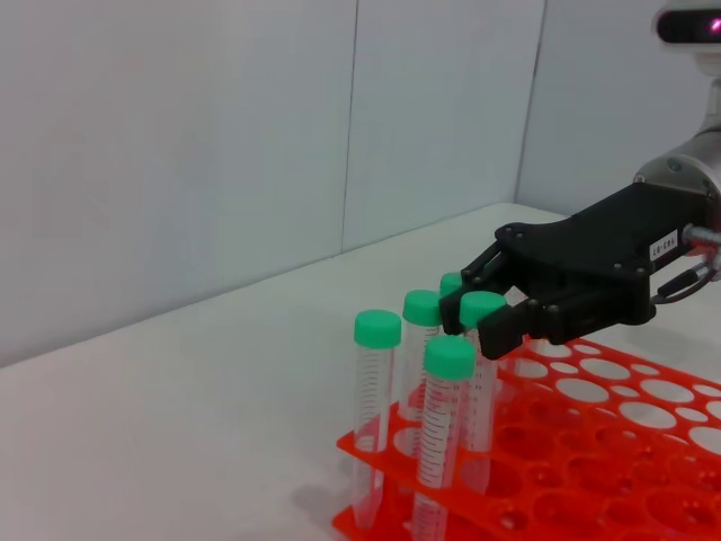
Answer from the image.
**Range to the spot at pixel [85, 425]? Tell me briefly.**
About 16.6 in.

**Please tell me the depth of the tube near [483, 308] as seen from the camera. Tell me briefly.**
Close to 11.9 in.

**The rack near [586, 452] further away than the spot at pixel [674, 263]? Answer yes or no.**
no

